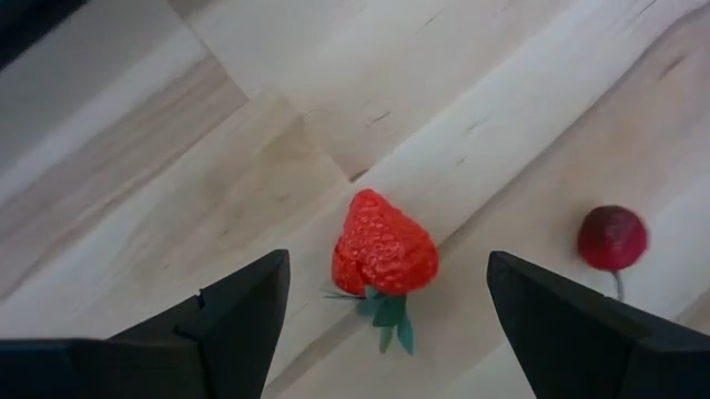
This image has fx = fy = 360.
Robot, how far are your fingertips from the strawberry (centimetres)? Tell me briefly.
About 0.8cm straight-line.
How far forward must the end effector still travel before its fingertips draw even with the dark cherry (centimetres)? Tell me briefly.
2.0cm more.
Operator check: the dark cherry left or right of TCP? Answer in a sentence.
Pretty sure it's right.
